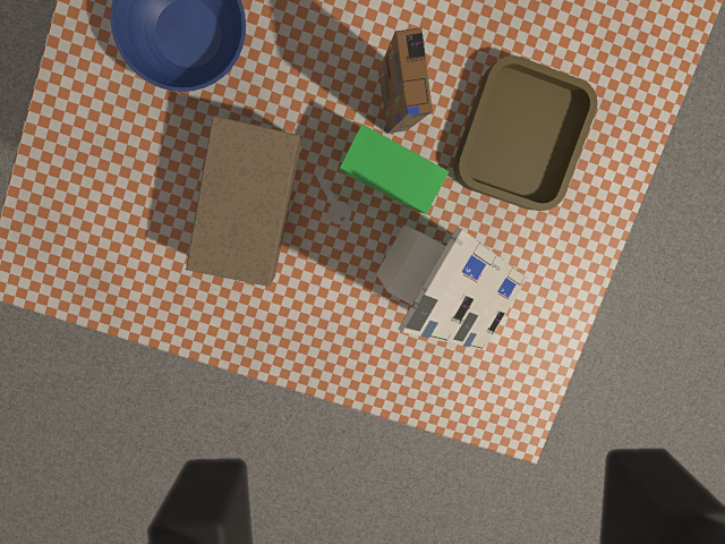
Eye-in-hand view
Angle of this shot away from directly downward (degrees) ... 9
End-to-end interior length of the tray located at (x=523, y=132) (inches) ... 3.9
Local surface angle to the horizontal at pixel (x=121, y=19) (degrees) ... 67
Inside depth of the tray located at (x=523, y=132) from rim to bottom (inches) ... 0.6
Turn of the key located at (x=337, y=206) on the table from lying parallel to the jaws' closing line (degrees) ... 55
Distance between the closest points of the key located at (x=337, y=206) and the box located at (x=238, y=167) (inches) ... 0.6
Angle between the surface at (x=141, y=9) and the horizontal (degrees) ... 50
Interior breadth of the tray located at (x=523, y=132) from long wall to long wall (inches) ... 3.3
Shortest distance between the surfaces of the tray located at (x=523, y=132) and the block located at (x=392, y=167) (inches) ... 0.6
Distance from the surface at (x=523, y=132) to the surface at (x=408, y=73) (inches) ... 6.3
